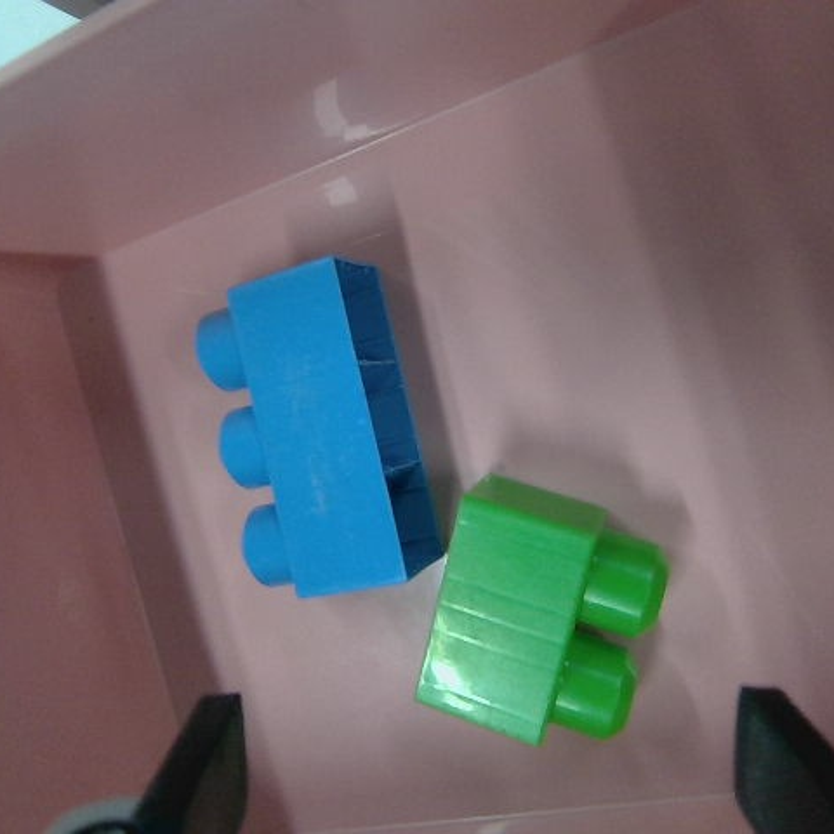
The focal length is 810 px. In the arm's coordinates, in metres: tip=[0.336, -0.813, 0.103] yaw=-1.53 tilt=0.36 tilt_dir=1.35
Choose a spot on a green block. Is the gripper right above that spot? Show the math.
Green block: at (536, 569)
Going straight down, the gripper lands at: (547, 625)
Error right in the image ≈ -0.003 m
Error up in the image ≈ 0.015 m
Image right, in the arm's axes = (cos(yaw), sin(yaw)) = (cos(-1.53), sin(-1.53)) = (0.041, -0.999)
Image up, in the arm's axes = (-sin(yaw), cos(yaw)) = (0.999, 0.041)
Move = error right * image right + error up * image up = -0.003 * (0.041, -0.999) + 0.015 * (0.999, 0.041) = (0.015, 0.004) m
New position = tip + move = (0.336, -0.813) + (0.015, 0.004) = (0.351, -0.809) m
Distance to move = sqrt(0.015^2 + 0.004^2) = 0.016 m
Lined up (within 0.02 m)? 0.016 < 0.02, so yes
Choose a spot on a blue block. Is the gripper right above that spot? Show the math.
Blue block: at (324, 435)
Going straight down, the gripper lands at: (547, 625)
Error right in the image ≈ -0.064 m
Error up in the image ≈ 0.052 m
Image right, in the arm's axes = (cos(yaw), sin(yaw)) = (cos(-1.53), sin(-1.53)) = (0.041, -0.999)
Image up, in the arm's axes = (-sin(yaw), cos(yaw)) = (0.999, 0.041)
Move = error right * image right + error up * image up = -0.064 * (0.041, -0.999) + 0.052 * (0.999, 0.041) = (0.049, 0.066) m
New position = tip + move = (0.336, -0.813) + (0.049, 0.066) = (0.385, -0.747) m
Distance to move = sqrt(0.049^2 + 0.066^2) = 0.082 m
Lined up (within 0.02 m)? 0.082 >= 0.02, so no
